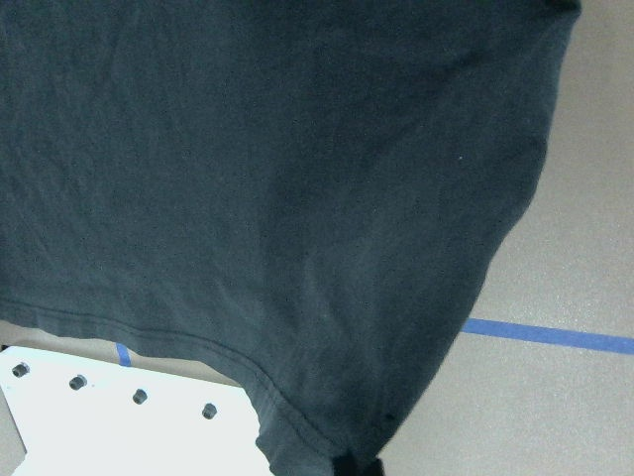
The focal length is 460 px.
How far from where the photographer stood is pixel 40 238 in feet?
1.078

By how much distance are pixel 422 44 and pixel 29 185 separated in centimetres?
27.3

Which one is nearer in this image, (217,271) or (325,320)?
(325,320)

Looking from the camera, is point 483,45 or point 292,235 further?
point 292,235

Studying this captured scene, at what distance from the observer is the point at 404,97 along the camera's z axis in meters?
0.225

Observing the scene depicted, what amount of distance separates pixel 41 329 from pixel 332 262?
262 mm

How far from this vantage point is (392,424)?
0.203m

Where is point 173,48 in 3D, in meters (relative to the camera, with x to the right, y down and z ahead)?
(-0.077, -0.101, 0.245)

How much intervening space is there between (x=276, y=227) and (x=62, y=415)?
0.914 feet

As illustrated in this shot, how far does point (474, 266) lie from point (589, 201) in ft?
0.204

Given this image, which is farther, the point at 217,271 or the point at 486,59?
the point at 217,271

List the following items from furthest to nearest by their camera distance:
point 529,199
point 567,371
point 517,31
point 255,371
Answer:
point 255,371 > point 567,371 > point 529,199 > point 517,31

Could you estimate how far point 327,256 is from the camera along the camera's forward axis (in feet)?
0.854

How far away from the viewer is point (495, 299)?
25.3 centimetres

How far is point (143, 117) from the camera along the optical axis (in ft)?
0.883

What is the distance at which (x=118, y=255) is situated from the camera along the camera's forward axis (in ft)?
1.022

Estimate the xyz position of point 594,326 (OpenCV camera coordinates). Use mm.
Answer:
(146, 48, 242)

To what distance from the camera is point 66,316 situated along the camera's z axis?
354 millimetres

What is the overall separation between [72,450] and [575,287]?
1.386ft

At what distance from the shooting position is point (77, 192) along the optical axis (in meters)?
0.304

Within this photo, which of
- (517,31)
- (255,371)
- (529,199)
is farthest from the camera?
(255,371)

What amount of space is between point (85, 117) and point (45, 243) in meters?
0.106

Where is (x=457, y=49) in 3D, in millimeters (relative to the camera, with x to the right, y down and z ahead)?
(64, -86, 210)
